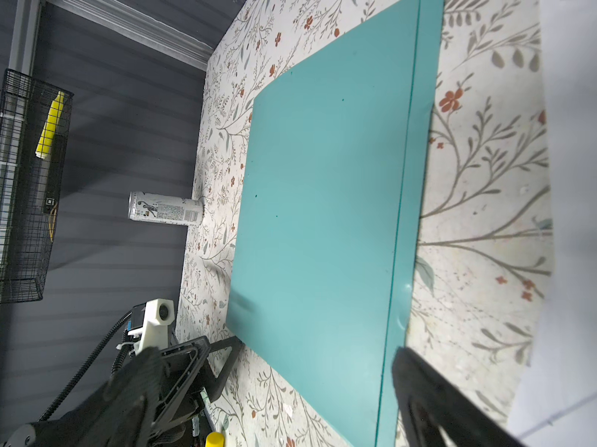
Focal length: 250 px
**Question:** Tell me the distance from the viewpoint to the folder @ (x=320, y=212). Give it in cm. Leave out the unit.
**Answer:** 23.9

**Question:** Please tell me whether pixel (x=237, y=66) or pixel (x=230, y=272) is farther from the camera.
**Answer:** pixel (x=237, y=66)

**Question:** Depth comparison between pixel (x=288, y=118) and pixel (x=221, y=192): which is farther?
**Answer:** pixel (x=221, y=192)

